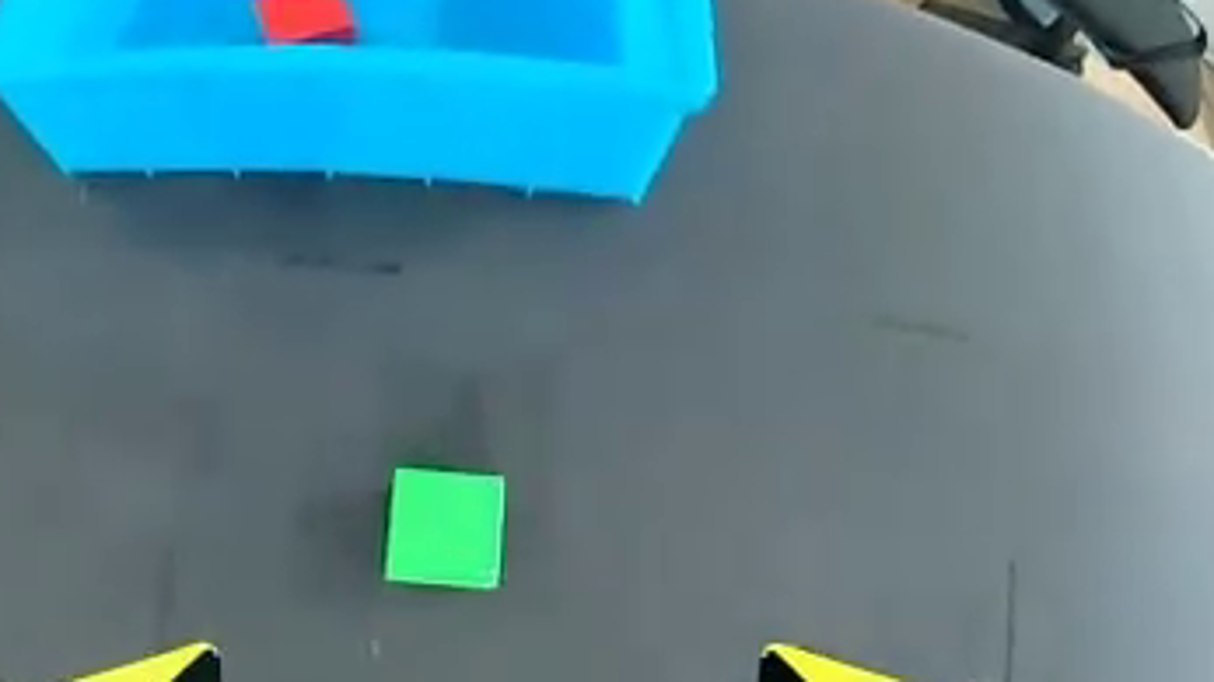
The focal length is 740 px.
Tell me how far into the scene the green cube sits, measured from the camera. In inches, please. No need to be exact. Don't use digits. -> Seven inches.
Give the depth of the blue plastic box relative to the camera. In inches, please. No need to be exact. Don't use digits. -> Eight inches.
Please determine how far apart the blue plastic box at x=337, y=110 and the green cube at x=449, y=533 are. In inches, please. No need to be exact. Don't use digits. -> Five inches.
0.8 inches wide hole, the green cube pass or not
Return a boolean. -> False
